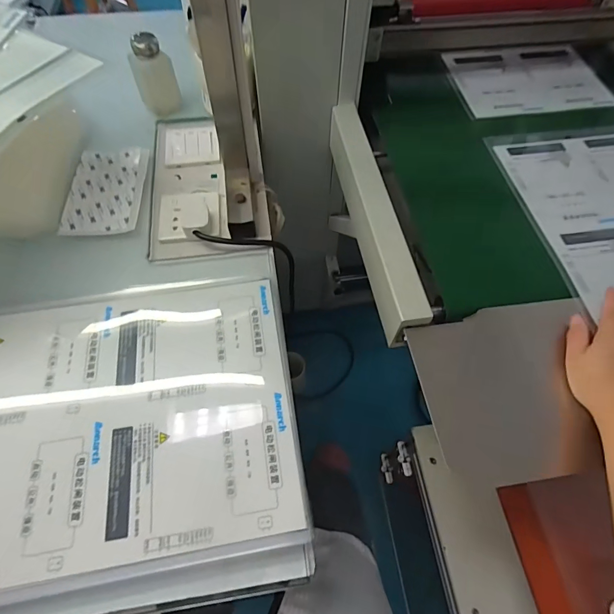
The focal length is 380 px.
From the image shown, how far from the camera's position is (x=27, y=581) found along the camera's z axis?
328mm

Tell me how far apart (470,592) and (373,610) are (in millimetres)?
234

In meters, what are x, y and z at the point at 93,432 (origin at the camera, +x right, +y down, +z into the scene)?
(-0.215, 0.126, 0.385)

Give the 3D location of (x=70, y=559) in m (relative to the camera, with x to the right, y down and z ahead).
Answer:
(-0.207, 0.222, 0.336)

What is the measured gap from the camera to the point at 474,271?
1.624 ft

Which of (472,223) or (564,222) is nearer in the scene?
(472,223)

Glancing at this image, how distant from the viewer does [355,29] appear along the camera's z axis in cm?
54.6

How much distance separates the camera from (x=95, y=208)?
1.817 ft

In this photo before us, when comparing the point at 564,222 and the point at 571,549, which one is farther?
the point at 564,222

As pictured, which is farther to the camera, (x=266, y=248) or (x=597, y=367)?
(x=266, y=248)

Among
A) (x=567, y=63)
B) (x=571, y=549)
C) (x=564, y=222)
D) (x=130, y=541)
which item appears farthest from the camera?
(x=567, y=63)

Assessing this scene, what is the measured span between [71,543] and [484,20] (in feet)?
3.402

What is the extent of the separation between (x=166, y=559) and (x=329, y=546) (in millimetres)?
242

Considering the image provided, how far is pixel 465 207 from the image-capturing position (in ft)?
1.646

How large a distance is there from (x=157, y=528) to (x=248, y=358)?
0.178 metres

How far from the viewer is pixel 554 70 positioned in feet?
2.475

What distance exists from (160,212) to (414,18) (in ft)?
1.760

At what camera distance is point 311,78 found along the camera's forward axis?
932mm

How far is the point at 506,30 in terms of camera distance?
2.512ft

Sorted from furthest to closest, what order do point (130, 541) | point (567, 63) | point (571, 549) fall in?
1. point (567, 63)
2. point (571, 549)
3. point (130, 541)

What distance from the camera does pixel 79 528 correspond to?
345mm

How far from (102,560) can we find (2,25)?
621 millimetres

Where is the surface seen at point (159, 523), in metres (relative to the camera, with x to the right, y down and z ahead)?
(-0.134, 0.197, 0.349)
